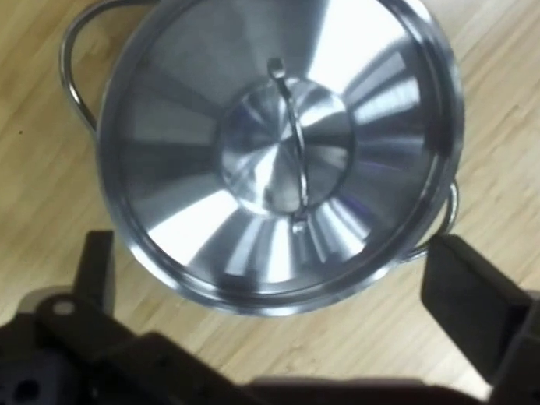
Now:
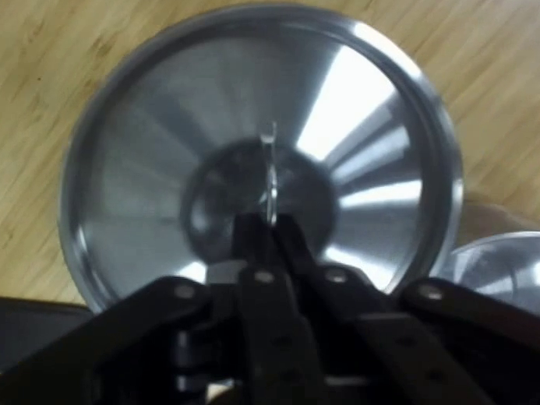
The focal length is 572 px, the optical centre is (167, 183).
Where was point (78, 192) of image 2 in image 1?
moved
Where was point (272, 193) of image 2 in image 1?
moved
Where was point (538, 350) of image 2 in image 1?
on the gripper
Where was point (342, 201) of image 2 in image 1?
moved
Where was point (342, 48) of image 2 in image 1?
moved
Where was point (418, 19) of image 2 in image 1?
out of view
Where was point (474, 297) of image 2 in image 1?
on the gripper
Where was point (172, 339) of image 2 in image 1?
on the gripper
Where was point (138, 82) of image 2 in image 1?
moved
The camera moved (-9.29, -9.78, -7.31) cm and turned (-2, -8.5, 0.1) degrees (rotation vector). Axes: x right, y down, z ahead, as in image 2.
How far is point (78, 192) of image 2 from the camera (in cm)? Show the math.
Same point in image 1: it moved, so can't triangulate
Depth ≈ 17.7 cm
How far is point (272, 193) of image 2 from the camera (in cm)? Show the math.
Same point in image 1: it moved, so can't triangulate
Depth ≈ 17.1 cm
